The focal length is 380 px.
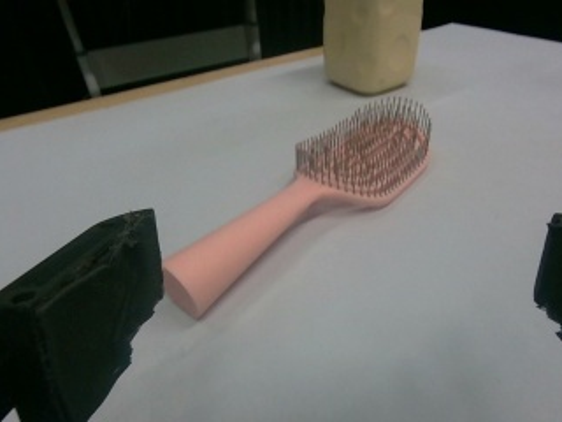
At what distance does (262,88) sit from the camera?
432 millimetres

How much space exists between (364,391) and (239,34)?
6.266 feet

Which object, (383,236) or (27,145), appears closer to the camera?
(383,236)

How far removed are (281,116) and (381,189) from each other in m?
0.158

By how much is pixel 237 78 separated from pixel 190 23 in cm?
144.3

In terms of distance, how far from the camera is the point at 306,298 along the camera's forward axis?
18.8 cm

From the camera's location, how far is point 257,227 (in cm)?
19.5

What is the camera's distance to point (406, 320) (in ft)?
0.566

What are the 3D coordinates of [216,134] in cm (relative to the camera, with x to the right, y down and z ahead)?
(-5.6, -6.8, 34.3)

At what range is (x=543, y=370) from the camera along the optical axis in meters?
0.148

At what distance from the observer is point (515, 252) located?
202mm

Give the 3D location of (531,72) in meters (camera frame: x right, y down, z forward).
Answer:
(0.304, -0.168, 0.437)

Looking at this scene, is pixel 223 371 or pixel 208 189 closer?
pixel 223 371

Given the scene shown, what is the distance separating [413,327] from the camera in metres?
0.169

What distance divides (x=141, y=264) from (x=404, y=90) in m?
0.393

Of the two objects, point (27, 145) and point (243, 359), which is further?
point (27, 145)

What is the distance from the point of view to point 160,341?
0.573 ft

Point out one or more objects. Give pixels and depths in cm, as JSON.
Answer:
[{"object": "cup", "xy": [371, 43], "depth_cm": 36.2}, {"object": "hairbrush", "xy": [318, 189], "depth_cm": 22.5}]
